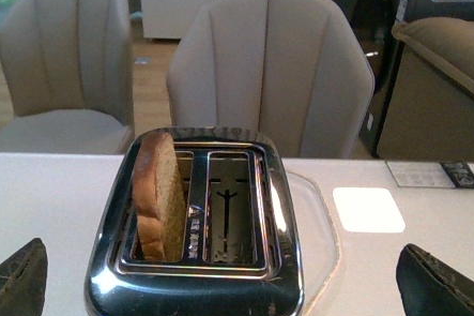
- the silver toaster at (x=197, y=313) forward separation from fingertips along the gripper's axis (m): 0.106
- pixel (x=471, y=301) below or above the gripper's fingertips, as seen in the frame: below
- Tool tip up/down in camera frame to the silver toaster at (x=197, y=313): down
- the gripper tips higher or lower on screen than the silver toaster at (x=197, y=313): higher
